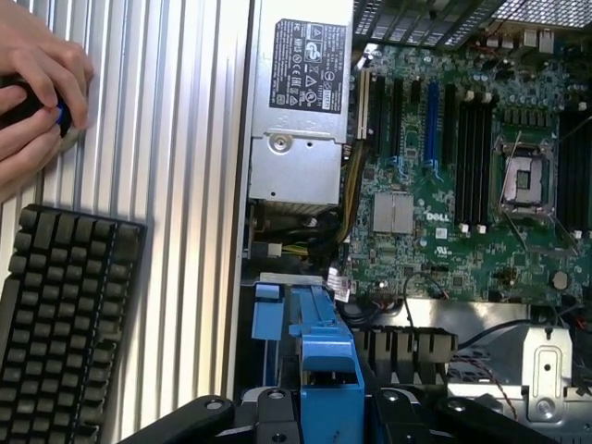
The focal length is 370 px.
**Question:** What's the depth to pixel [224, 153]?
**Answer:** roughly 16 inches

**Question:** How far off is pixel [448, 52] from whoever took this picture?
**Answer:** roughly 16 inches

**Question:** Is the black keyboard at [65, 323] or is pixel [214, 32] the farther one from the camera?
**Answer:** pixel [214, 32]

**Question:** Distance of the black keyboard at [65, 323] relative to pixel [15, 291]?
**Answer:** roughly 2 inches

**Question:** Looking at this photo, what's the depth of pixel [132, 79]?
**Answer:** roughly 16 inches

